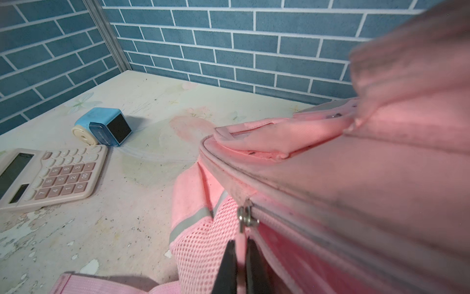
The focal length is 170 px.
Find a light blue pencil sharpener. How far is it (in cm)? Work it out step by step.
Location: (101, 127)
Endpoints: (101, 143), (103, 107)
Apparent size = √((103 − 101)² + (143 − 107)²) = 36 px
Actual size ≈ 7.1 cm
Depth = focal length × actual size ÷ apparent size = 170 × 7.1 ÷ 36 = 33.5 cm
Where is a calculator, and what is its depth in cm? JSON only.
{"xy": [43, 178], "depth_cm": 28.5}
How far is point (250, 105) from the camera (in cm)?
43.6
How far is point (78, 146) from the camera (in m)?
0.369
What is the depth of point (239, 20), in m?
0.397
